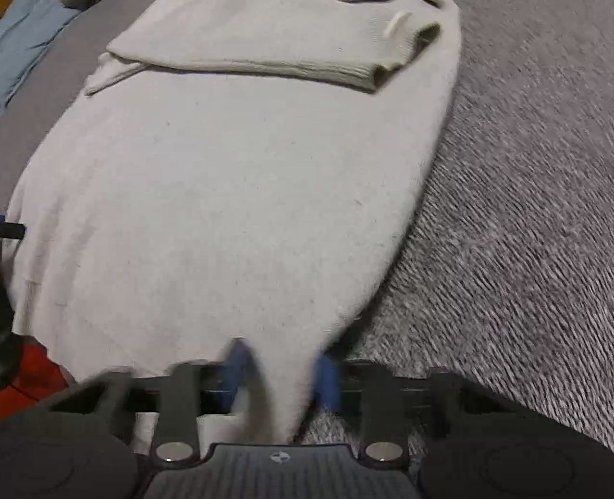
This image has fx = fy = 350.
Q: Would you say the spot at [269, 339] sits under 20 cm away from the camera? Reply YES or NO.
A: YES
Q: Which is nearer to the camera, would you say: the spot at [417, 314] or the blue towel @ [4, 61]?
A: The spot at [417, 314] is nearer.
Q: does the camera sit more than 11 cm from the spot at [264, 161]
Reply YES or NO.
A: YES
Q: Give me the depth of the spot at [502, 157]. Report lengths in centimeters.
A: Maybe 17.2 cm.
